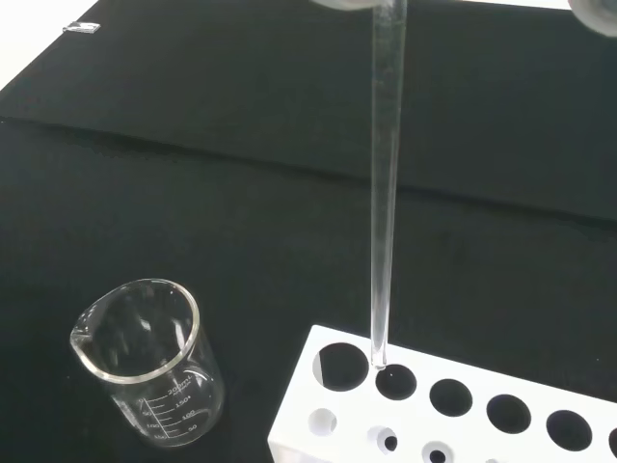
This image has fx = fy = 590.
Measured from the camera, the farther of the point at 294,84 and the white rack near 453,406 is the point at 294,84.
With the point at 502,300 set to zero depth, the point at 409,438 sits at -153 millimetres.
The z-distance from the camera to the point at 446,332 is 433 millimetres.
